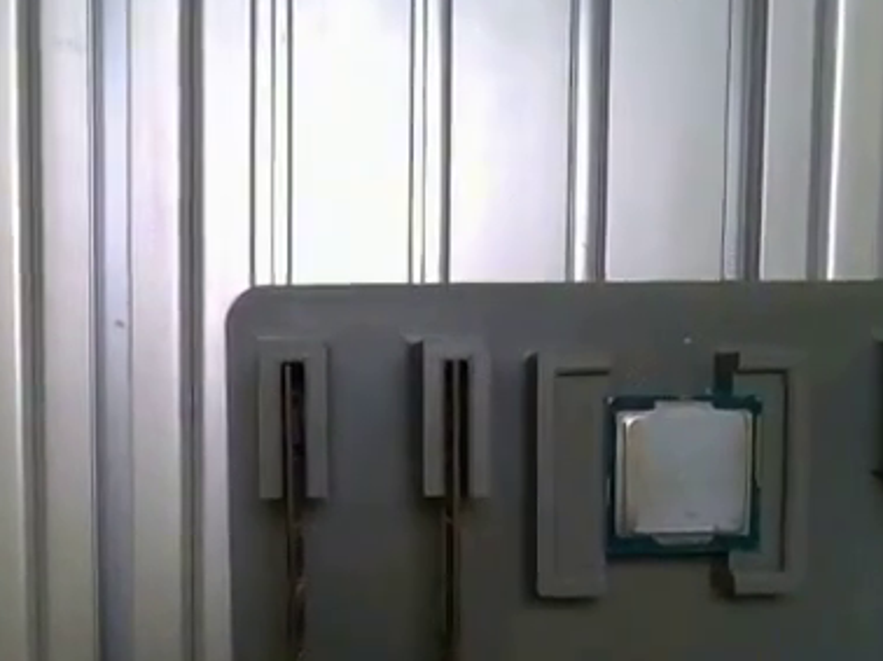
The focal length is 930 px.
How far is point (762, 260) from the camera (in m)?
0.229
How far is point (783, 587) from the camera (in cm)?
21.7
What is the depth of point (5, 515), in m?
0.231
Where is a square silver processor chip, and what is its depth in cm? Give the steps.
Location: (683, 454)
Endpoints: (683, 400), (683, 543)
Size in the image = 543 - 400 = 143 px
Actual size ≈ 3.3 cm
Depth = focal length · actual size / size in the image = 930 · 3.3 / 143 = 21.5 cm
